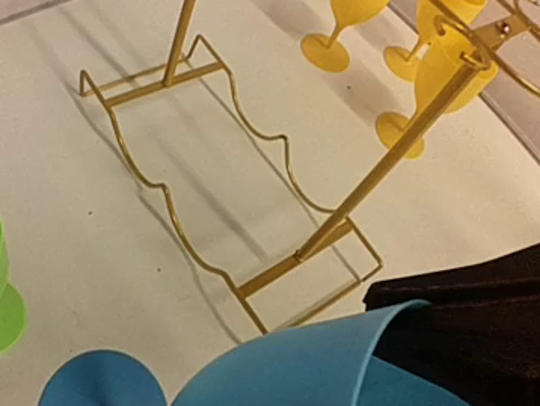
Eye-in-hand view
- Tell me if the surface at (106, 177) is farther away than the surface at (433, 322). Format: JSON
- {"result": true}
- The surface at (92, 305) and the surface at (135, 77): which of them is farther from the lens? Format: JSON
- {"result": "surface at (135, 77)"}
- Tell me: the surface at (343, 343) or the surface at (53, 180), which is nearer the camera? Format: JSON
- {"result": "surface at (343, 343)"}
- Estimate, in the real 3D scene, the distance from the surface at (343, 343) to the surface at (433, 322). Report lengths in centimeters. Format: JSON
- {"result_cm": 2.9}
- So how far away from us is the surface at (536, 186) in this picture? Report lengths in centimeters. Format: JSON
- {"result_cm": 72.5}
